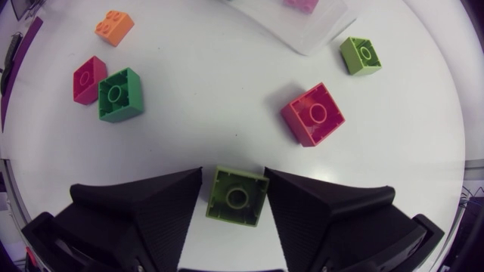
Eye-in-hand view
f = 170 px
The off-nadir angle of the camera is 6 deg.
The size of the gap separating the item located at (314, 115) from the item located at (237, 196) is 1.2 in.
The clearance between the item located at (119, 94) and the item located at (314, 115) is 3.8 in.
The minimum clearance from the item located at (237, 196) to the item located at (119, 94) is 2.6 in.
